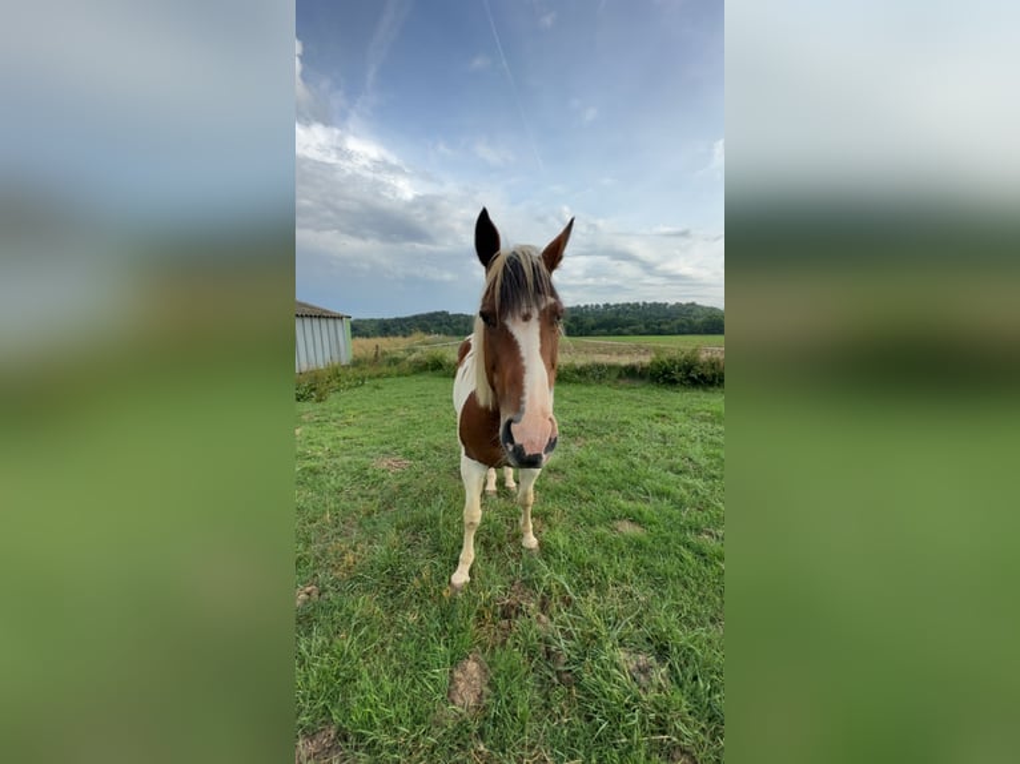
[INFO] the paint horse at (506, 378) width estimate (cm): 44
